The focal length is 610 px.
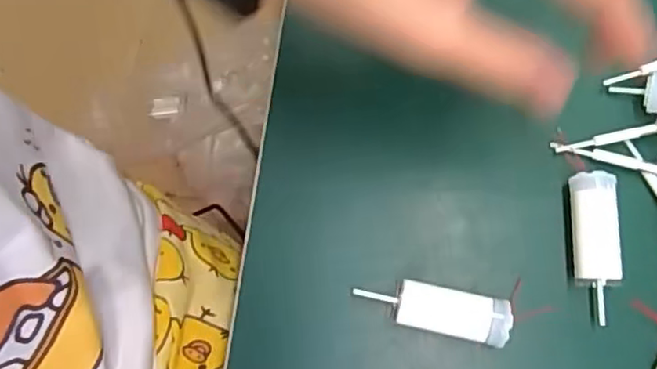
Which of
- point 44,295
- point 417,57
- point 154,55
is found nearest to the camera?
point 417,57

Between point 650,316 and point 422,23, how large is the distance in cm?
18.1

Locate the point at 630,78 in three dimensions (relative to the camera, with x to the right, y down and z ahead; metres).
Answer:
(0.152, -0.053, 0.297)

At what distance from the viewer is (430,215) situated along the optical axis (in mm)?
300

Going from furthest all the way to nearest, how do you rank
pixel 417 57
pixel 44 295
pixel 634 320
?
pixel 44 295, pixel 634 320, pixel 417 57

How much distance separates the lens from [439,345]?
0.283 m

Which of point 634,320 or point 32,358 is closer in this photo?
point 634,320

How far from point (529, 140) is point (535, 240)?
50mm

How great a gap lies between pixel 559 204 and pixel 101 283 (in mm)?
305

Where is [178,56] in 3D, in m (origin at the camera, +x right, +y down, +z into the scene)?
(-0.218, -0.188, 0.891)

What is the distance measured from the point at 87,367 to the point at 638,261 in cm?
31.0

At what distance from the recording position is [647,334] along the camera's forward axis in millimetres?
277

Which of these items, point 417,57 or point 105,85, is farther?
point 105,85

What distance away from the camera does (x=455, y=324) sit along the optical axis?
0.275 m

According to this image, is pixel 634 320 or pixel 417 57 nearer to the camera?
pixel 417 57

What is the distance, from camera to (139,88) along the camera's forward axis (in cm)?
89.5

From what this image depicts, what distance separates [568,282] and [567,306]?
11 mm

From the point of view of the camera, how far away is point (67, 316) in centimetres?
37.0

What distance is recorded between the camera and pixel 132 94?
35.25 inches

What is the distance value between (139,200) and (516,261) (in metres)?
0.331

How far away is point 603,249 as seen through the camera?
0.896 feet

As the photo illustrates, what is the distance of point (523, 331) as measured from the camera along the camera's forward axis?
0.922ft

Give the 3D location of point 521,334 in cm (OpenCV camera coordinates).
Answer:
(8.9, 6.8, 28.1)
